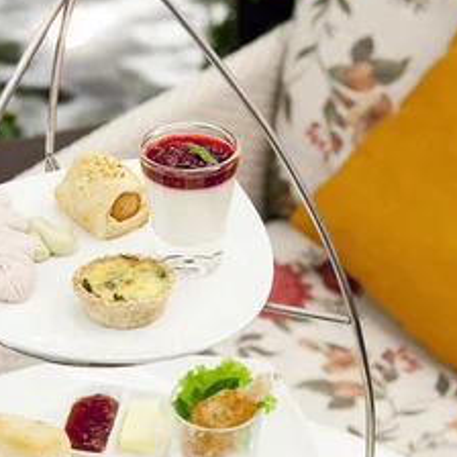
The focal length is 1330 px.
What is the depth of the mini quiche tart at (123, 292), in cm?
101.2
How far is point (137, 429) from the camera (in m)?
1.351
